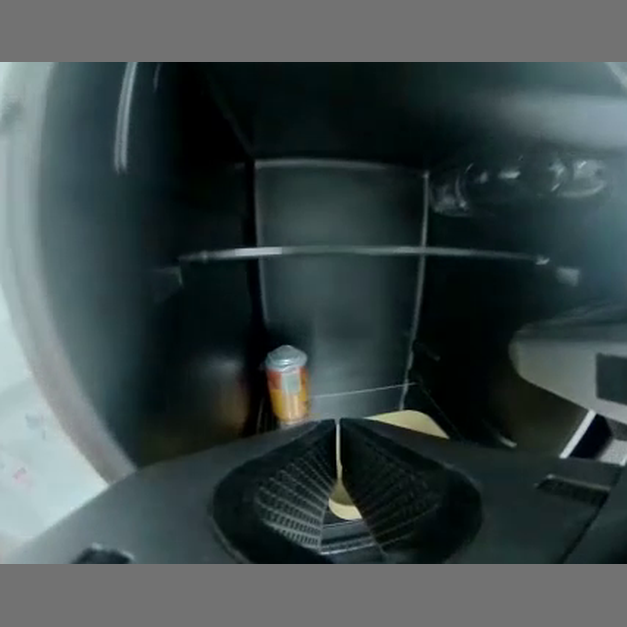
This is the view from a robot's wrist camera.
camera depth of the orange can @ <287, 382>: 30.4 centimetres
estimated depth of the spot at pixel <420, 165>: 29.4 centimetres
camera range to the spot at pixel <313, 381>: 40.5 centimetres
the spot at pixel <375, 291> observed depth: 37.0 centimetres
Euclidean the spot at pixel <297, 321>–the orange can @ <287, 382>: 11.1 centimetres
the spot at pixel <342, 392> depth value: 41.5 centimetres
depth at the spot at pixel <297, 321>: 37.4 centimetres
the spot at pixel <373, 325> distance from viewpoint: 38.6 centimetres
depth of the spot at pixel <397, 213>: 33.1 centimetres
